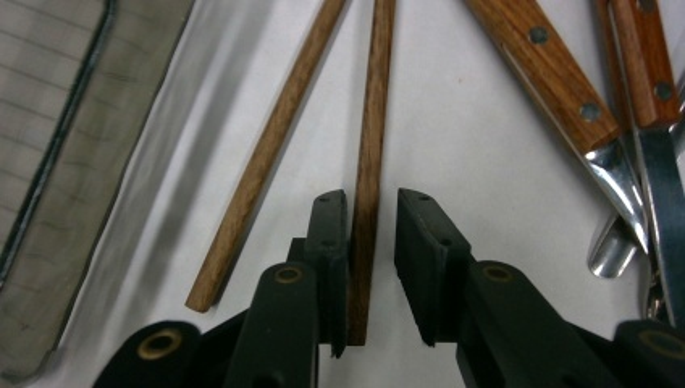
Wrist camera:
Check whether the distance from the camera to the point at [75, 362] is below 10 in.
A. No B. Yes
B
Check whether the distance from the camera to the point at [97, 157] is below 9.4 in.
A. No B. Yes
B
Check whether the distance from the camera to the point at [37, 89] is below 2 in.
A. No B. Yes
A
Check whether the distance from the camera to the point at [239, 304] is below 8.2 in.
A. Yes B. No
A
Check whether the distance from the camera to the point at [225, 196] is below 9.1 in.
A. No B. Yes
B
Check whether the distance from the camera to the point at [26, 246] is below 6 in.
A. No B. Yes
B
